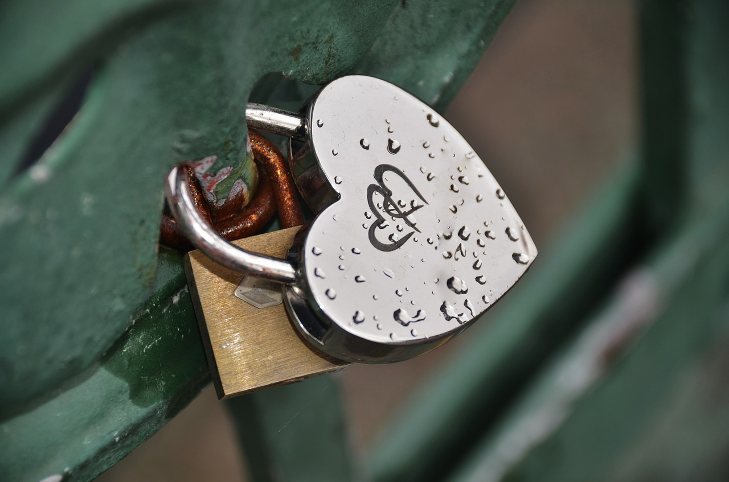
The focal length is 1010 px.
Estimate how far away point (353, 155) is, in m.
0.199
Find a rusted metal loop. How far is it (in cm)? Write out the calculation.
Location: (254, 208)
Opposite edges: (162, 242), (290, 177)
Span in pixels = √((290 − 162)² + (242 − 177)²) = 144 px
Real span ≈ 2.9 cm
Distance from the camera = focal length × real span ÷ span in pixels = 1010 × 2.9 ÷ 144 = 20.3 cm
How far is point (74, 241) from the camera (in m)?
0.161
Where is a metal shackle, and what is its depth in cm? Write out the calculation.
Location: (207, 231)
Opposite edges: (218, 263), (258, 104)
Span in pixels = √((258 − 218)² + (263 − 104)²) = 164 px
Real span ≈ 3.0 cm
Distance from the camera = focal length × real span ÷ span in pixels = 1010 × 3.0 ÷ 164 = 18.5 cm
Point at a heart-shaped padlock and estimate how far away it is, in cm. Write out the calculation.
Location: (380, 224)
Opposite edges: (246, 116), (494, 300)
Span in pixels = √((494 − 246)² + (300 − 116)²) = 309 px
Real span ≈ 6.1 cm
Distance from the camera = focal length × real span ÷ span in pixels = 1010 × 6.1 ÷ 309 = 19.9 cm
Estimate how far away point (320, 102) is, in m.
0.197
